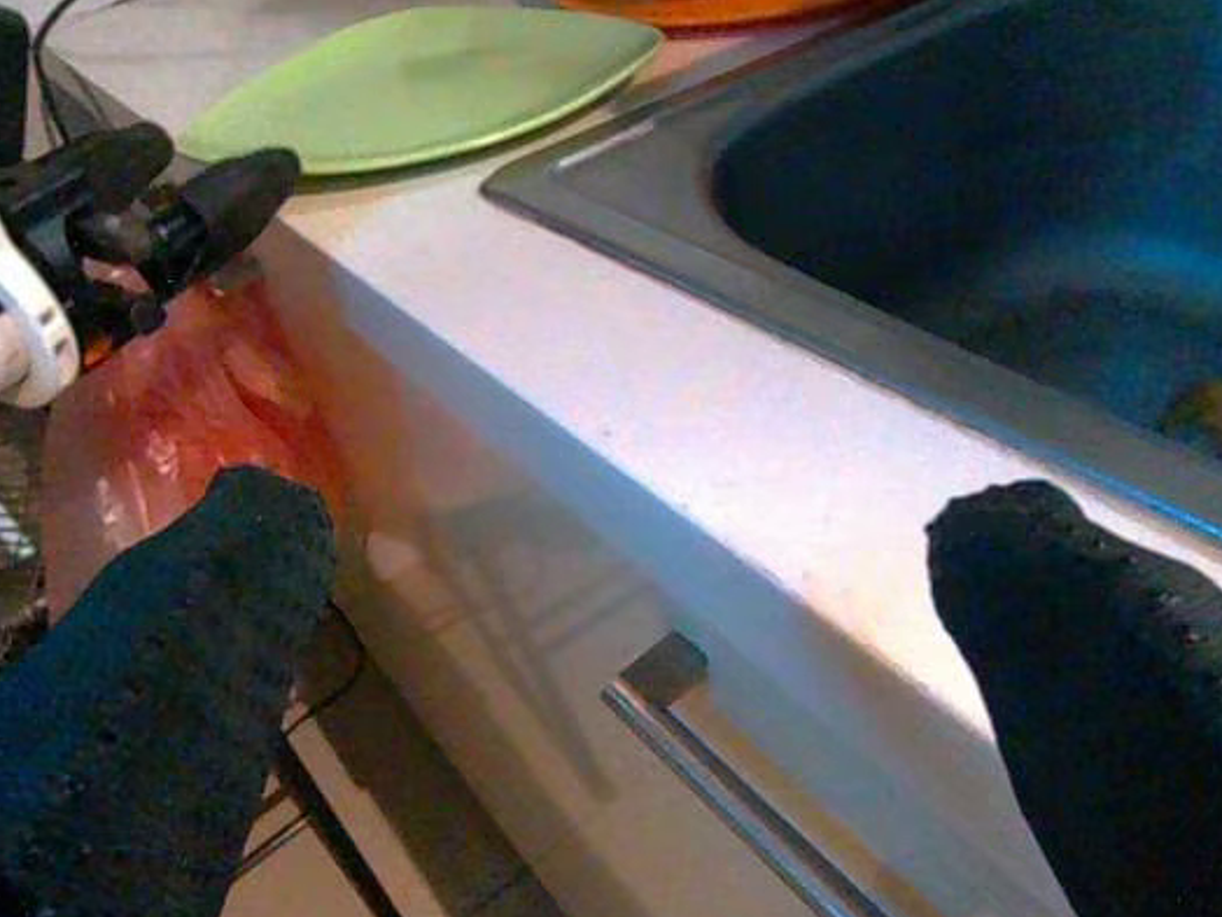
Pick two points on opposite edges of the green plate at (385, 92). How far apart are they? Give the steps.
Physical size ≈ 23.6 cm
Opposite edges: (187, 132), (660, 37)
Apparent size = √((660 − 187)² + (132 − 37)²) = 482 px
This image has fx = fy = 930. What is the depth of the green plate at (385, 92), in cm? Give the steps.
Depth = focal length × physical size / apparent size = 930 × 23.6 / 482 = 45.5 cm
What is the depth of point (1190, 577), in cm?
7.4
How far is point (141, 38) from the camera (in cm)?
69.9
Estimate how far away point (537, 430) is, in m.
0.266
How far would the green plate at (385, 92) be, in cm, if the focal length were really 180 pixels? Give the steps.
Depth = focal length × physical size / apparent size = 180 × 23.6 / 482 = 8.8 cm
